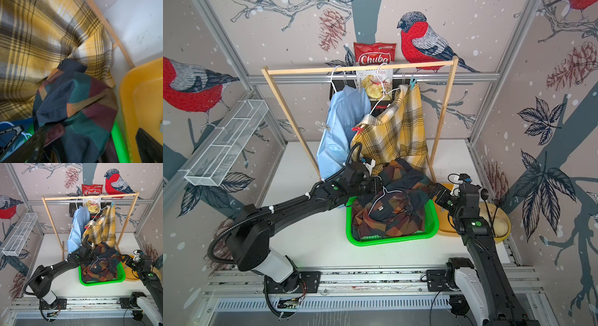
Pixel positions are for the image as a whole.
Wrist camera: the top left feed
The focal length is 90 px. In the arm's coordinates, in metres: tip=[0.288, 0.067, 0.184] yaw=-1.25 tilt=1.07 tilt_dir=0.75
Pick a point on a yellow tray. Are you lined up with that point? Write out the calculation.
Yellow tray: at (142, 79)
Spot straight below the gripper: (125, 131)
Gap right in the picture ≈ 0.045 m
Gap up in the picture ≈ 0.106 m
Picture right, in the arm's axes = (cos(yaw), sin(yaw)) = (cos(-1.25), sin(-1.25)) = (0.315, -0.949)
Picture up, in the arm's axes = (-sin(yaw), cos(yaw)) = (0.949, 0.315)
Move = gap right × picture right + gap up × picture up = 0.045 × (0.315, -0.949) + 0.106 × (0.949, 0.315) = (0.115, -0.009) m
Goal = tip + move = (0.288, 0.067) + (0.115, -0.009) = (0.403, 0.058) m
Length of the move = √(0.115² + (-0.009)²) = 0.115 m
Lined up (within 0.02 m)? 0.115 ≥ 0.02, so no
